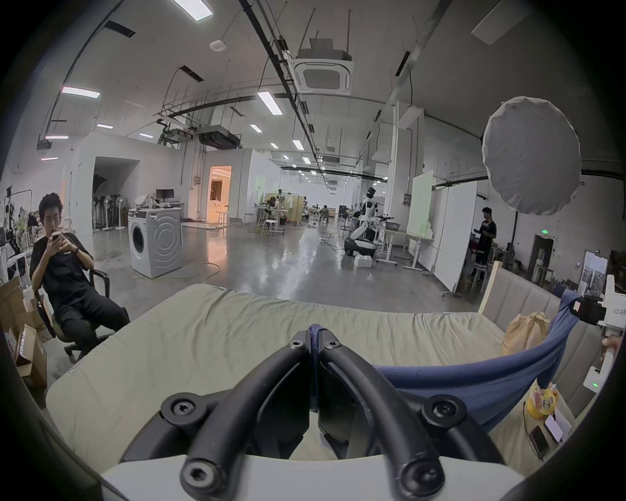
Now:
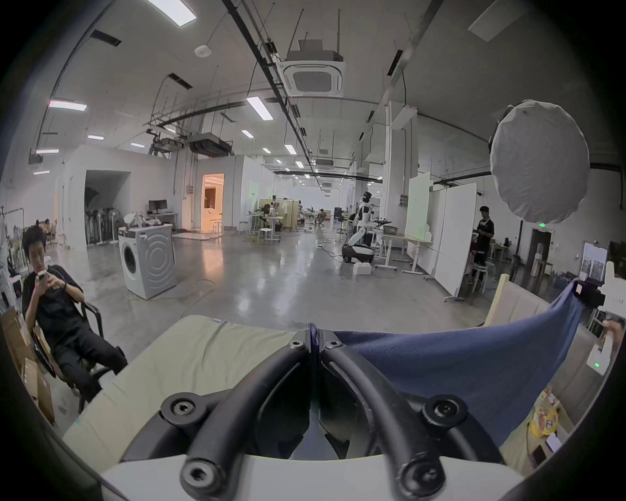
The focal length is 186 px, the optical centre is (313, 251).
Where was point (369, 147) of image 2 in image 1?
[375, 146]
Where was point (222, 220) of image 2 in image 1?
[227, 212]
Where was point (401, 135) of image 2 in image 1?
[407, 135]
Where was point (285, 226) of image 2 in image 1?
[289, 220]
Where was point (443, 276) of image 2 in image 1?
[443, 272]
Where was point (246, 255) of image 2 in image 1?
[250, 244]
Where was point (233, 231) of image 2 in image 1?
[238, 222]
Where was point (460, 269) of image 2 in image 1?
[459, 265]
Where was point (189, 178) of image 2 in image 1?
[196, 169]
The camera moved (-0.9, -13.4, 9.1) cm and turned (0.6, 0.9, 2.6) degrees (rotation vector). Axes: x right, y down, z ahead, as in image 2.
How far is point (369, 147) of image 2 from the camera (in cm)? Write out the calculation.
Same point in image 1: (375, 146)
Lens distortion: too large to triangulate
Depth ≈ 610.0 cm
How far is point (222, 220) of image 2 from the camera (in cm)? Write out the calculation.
Same point in image 1: (227, 212)
Lens distortion: too large to triangulate
Depth ≈ 652.7 cm
